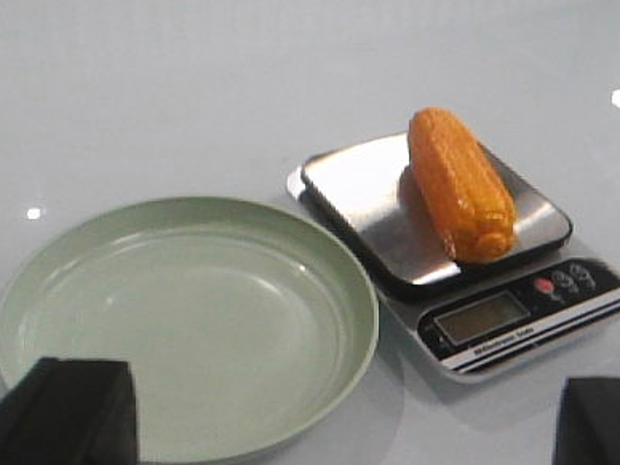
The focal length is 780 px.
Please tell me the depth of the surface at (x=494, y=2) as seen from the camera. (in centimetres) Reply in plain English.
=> The camera sees the surface at (x=494, y=2) at a depth of 86.9 cm.
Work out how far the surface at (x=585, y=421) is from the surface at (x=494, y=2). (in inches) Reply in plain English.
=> The actual distance between the surface at (x=585, y=421) and the surface at (x=494, y=2) is close to 33.1 in.
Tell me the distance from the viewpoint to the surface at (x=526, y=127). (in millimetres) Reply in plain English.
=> The surface at (x=526, y=127) appears at a camera distance of 657 mm.
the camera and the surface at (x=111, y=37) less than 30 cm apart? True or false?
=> false
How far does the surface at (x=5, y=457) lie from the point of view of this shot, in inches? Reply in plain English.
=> Along the camera's viewing axis, the surface at (x=5, y=457) is 3.5 in out.
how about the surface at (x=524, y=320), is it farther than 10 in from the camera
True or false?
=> true
